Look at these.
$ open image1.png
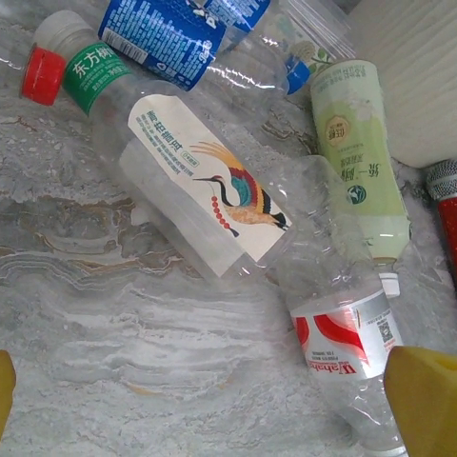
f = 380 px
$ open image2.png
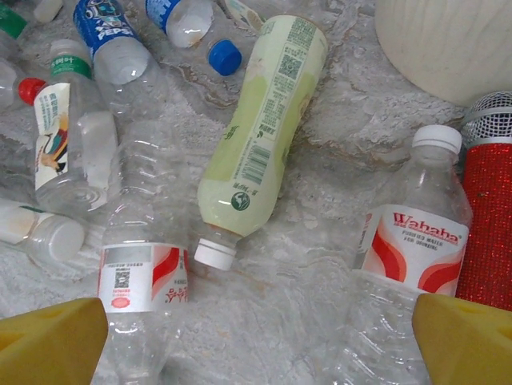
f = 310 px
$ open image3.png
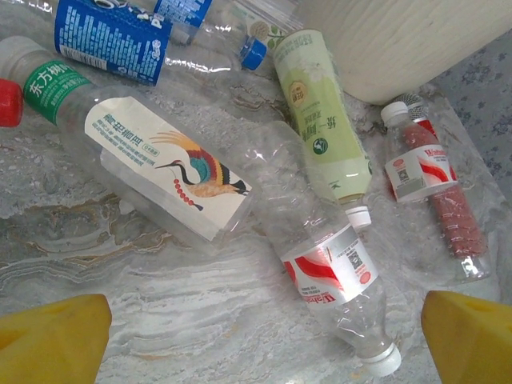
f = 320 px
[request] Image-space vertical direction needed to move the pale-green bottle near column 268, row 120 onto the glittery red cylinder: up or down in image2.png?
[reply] Down
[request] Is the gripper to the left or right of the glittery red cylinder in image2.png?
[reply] Left
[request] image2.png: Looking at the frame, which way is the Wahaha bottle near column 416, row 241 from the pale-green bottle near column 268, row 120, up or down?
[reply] Down
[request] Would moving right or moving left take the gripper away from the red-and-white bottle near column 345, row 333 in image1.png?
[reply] Left
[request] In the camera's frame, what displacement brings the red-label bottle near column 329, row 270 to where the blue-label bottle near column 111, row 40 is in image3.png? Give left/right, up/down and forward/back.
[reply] 0.17 m left, 0.17 m up, 0.00 m back
